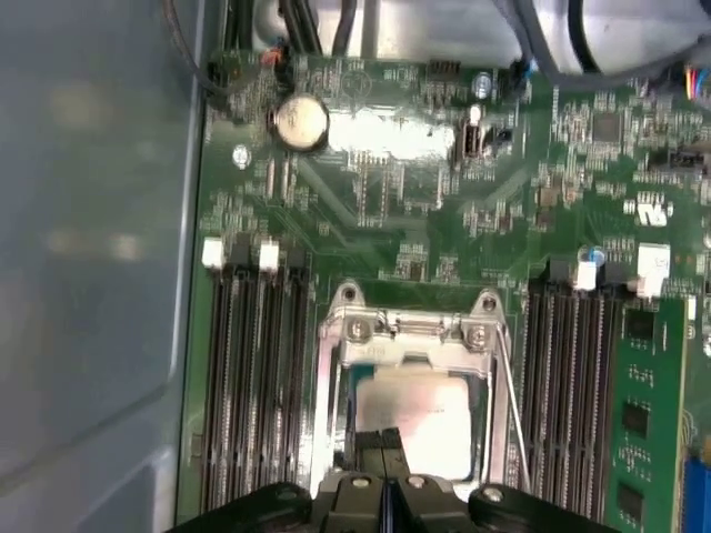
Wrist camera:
Operator: From this vantage point, how far off is point (556,189) in m? Reply in plain English.
Robot: 0.176 m or so.
Operator: From this vantage point, how far off is point (539,178) in m? Reply in plain English.
Robot: 0.177 m or so.
Operator: From this vantage point, how far off is the cpu cover at (400,334) in m? Reply in plain English.
Robot: 0.170 m or so.
Operator: From this vantage point, how far off is the green motherboard at (389,212) in m? Reply in plain English.
Robot: 0.176 m or so.
